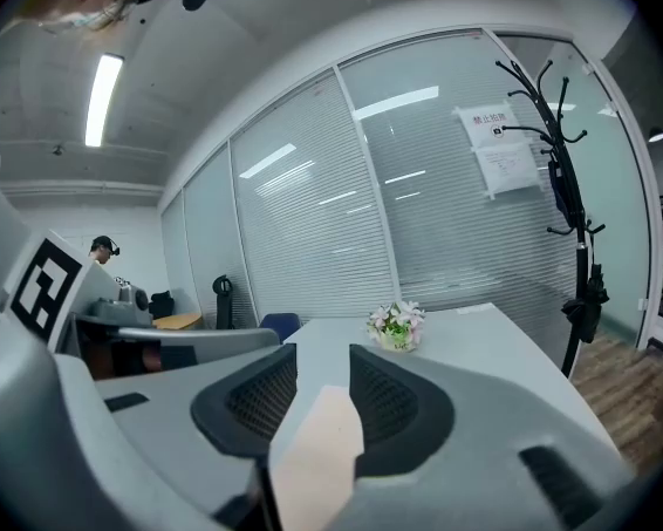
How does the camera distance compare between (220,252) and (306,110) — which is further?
(220,252)

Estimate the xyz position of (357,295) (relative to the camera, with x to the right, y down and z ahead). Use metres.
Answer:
(0.147, 0.170, 0.972)

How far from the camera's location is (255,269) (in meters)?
1.276

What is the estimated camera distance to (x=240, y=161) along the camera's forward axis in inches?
48.25

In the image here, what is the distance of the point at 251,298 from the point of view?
4.327 ft

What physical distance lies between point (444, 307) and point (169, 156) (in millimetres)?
4088

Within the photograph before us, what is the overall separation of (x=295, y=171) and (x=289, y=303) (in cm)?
87.3

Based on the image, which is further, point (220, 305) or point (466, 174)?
point (220, 305)

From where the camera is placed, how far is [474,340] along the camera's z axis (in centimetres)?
47.7

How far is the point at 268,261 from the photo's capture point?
1.208 m

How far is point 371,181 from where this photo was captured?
2.760 feet

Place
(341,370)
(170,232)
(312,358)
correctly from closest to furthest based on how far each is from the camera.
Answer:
(341,370)
(312,358)
(170,232)

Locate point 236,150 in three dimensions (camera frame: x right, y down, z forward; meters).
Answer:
(-0.824, -1.001, 1.242)

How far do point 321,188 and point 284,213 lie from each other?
308 mm

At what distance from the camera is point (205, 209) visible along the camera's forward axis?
1508 mm

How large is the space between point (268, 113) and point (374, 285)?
4.860 feet

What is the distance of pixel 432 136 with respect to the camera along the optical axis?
685 mm

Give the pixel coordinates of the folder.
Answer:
(321, 457)
